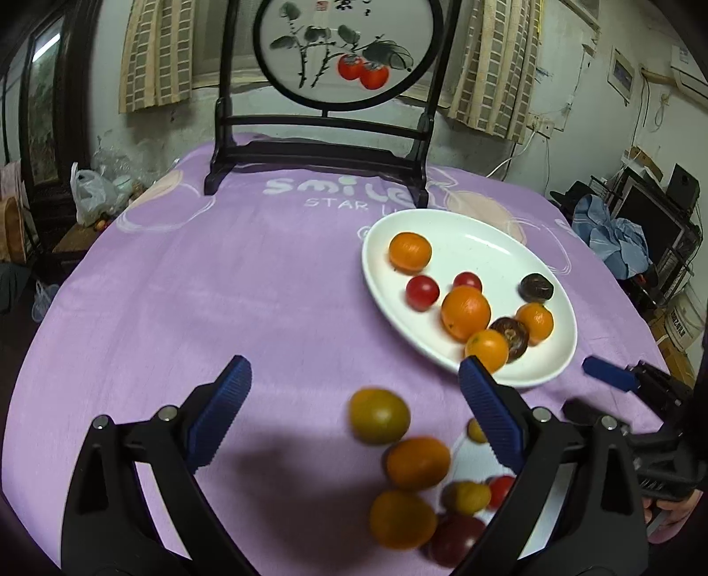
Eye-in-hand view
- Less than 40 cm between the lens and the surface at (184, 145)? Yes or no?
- no
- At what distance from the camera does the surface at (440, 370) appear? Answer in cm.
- 20.4 cm
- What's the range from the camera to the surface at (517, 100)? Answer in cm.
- 69.2 cm
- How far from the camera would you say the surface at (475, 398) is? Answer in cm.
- 9.3 cm
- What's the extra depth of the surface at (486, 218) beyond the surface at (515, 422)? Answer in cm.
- 35.0 cm
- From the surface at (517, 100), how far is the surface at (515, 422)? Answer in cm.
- 109.2 cm
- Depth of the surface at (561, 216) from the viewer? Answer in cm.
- 52.7 cm
